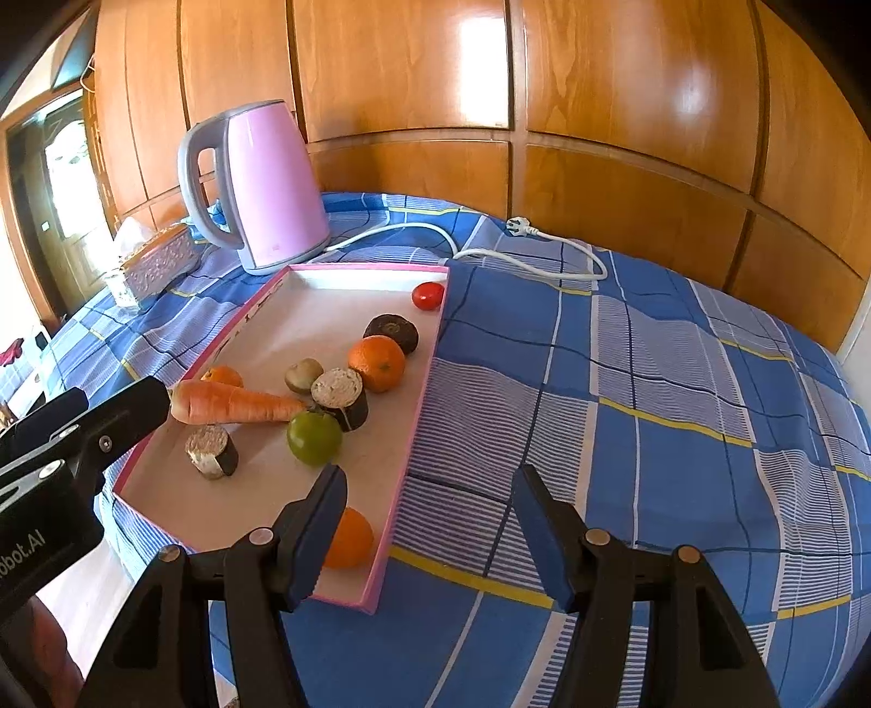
If the small red tomato at pixel 428,295 were mistakenly moved to exactly where the pink electric kettle at pixel 267,190 is, would it shift to the left or right? left
Should a planner that only sees the right half of the picture be able to grasp the pink electric kettle at pixel 267,190? no
Using a heat-style depth colormap where near is light and far is dark, would the pink electric kettle at pixel 267,190 or the green fruit at pixel 313,433 be the lighter patch? Answer the green fruit at pixel 313,433 or the pink electric kettle at pixel 267,190. the green fruit
For someone standing in front of the camera and facing it, is the carrot at pixel 197,402 to their right or left? right
Suppose a sound pulse were emitted from the camera. Which would it hit sooner, the pink electric kettle at pixel 267,190 or the green fruit at pixel 313,433? the green fruit
